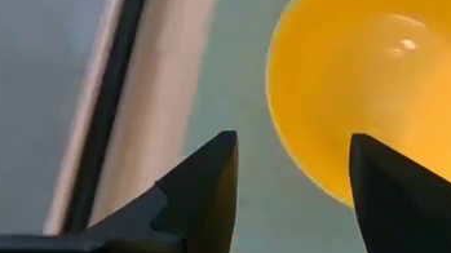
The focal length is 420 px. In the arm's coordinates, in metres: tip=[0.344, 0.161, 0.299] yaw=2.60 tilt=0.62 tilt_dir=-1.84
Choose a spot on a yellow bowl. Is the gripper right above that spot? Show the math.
Yellow bowl: pixel (410, 63)
Going straight down, the gripper lands at: (322, 169)
Error right in the image: about 0.046 m
Error up in the image: about 0.053 m
Image right, in the arm's axes = (cos(yaw), sin(yaw)) = (cos(2.60), sin(2.60)) = (-0.857, 0.516)
Image up, in the arm's axes = (-sin(yaw), cos(yaw)) = (-0.516, -0.857)
Move = error right * image right + error up * image up = 0.046 * (-0.857, 0.516) + 0.053 * (-0.516, -0.857) = (-0.067, -0.022) m
Target = tip + move = (0.344, 0.161) + (-0.067, -0.022) = (0.277, 0.139) m
Length of the move = sqrt((-0.067)^2 + (-0.022)^2) = 0.071 m
Lined up (within 0.02 m)? 0.071 >= 0.02, so no
